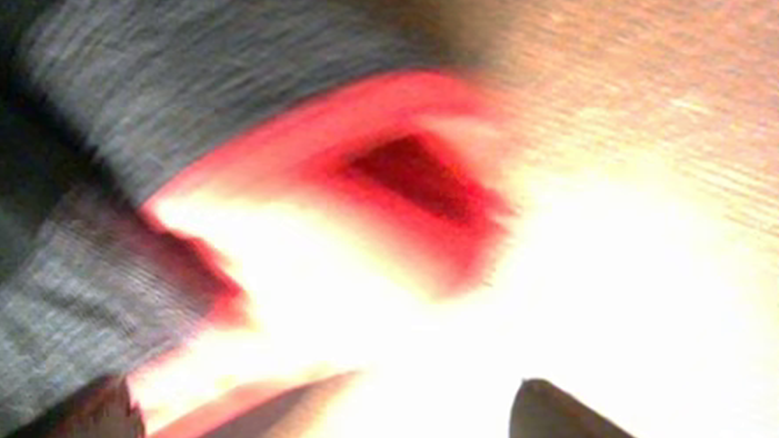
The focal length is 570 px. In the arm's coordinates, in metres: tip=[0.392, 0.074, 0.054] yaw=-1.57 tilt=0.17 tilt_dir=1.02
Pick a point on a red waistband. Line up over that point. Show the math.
Red waistband: pixel (419, 187)
Spot straight below the gripper: (344, 297)
Gap right in the picture ≈ 0.015 m
Gap up in the picture ≈ 0.024 m
Picture right, in the arm's axes = (cos(yaw), sin(yaw)) = (cos(-1.57), sin(-1.57)) = (0.001, -1.000)
Picture up, in the arm's axes = (-sin(yaw), cos(yaw)) = (1.000, 0.001)
Move = gap right * picture right + gap up * picture up = 0.015 * (0.001, -1.000) + 0.024 * (1.000, 0.001) = (0.024, -0.015) m
Target = tip + move = (0.392, 0.074) + (0.024, -0.015) = (0.416, 0.059) m
Distance to move = sqrt(0.024^2 + (-0.015)^2) = 0.028 m
Lined up before the move (within 0.02 m)? 0.028 >= 0.02, so no
